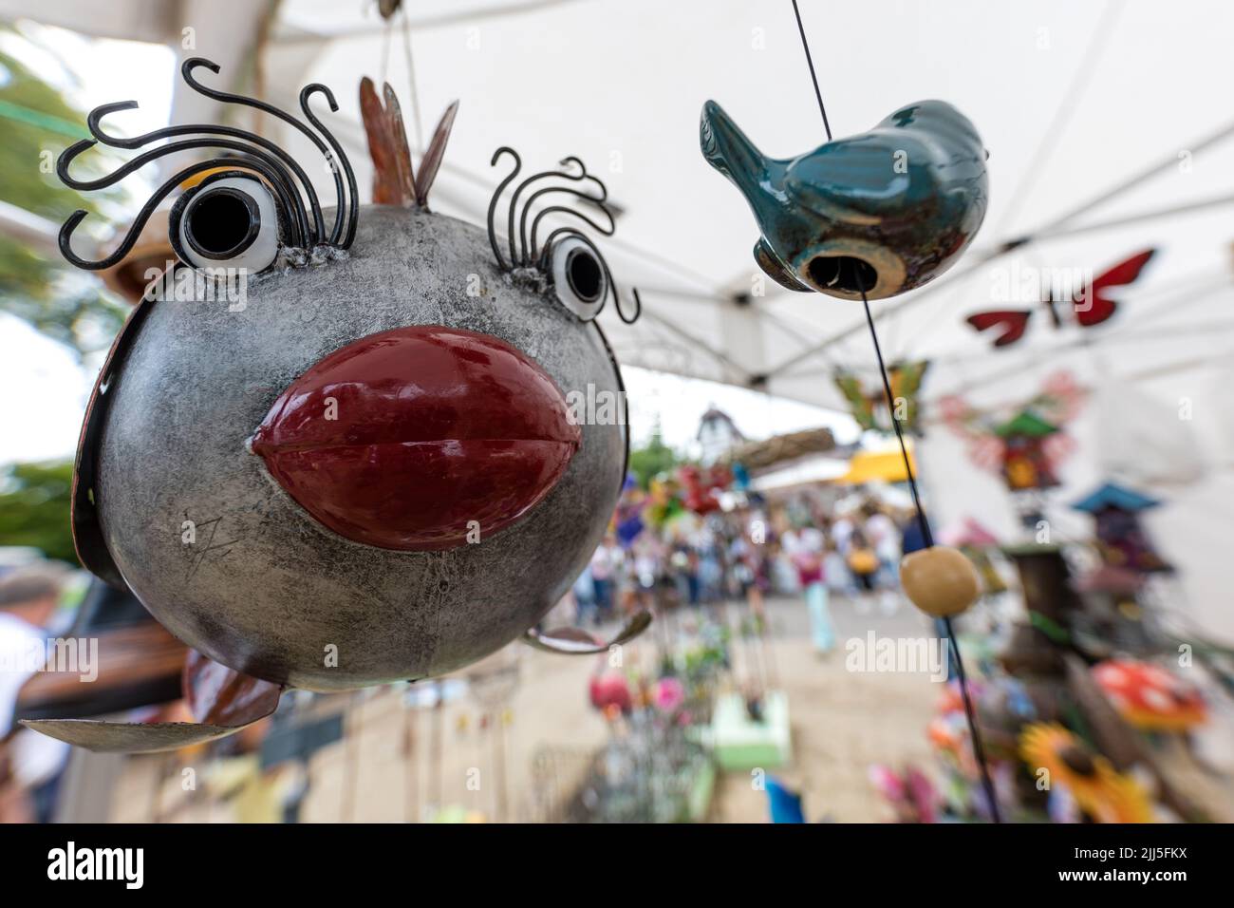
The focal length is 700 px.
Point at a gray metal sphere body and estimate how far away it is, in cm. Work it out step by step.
Position in the image: (270, 537)
Edge pixels: (106, 540), (617, 381)
Size in pixels = sqrt((617 - 106)^2 + (540 - 381)^2) = 535 px
Actual size ≈ 27.0 cm
Depth = focal length * actual size / size in pixels = 700 * 27.0 / 535 = 35.3 cm
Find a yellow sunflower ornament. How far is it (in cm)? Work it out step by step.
Position in the image: (1084, 775)
Edge pixels: (1023, 731), (1150, 822)
Size in pixels = sqrt((1150 - 1023)^2 + (822 - 731)^2) = 156 px
Actual size ≈ 23.1 cm
Depth = focal length * actual size / size in pixels = 700 * 23.1 / 156 = 103.7 cm
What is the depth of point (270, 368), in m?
0.338
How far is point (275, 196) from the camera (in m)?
0.354
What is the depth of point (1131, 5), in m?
1.011
